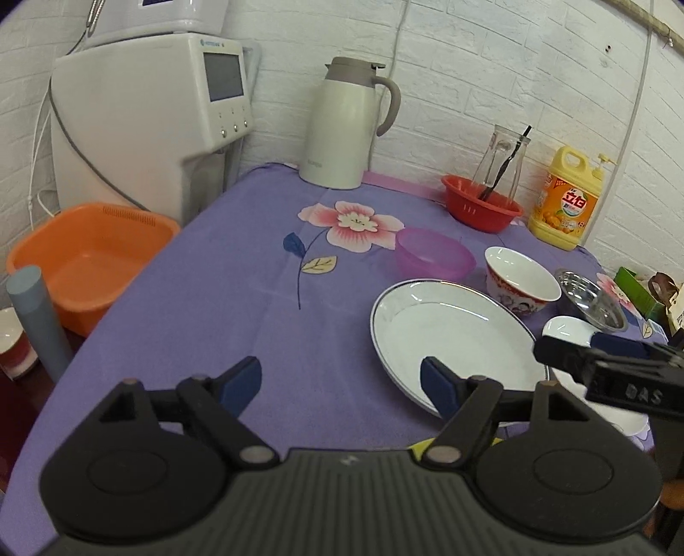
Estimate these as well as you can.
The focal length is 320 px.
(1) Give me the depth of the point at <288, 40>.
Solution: 52.6 cm
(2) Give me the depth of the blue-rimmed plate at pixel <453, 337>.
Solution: 29.1 cm
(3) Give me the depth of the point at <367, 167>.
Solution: 69.3 cm
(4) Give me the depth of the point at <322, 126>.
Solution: 52.5 cm
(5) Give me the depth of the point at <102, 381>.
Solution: 17.3 cm
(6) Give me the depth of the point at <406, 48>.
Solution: 53.2 cm
